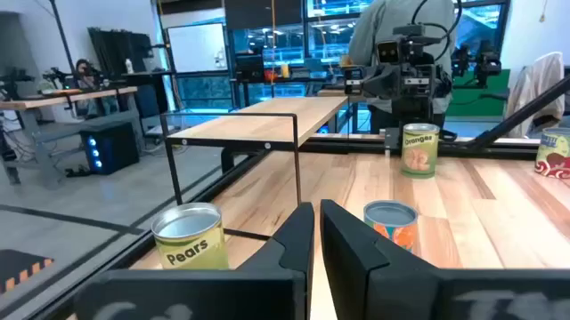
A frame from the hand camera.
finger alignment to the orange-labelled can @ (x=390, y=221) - 0.11 m to the right; 0.13 m down
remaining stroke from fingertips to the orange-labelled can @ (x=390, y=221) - 0.20 m
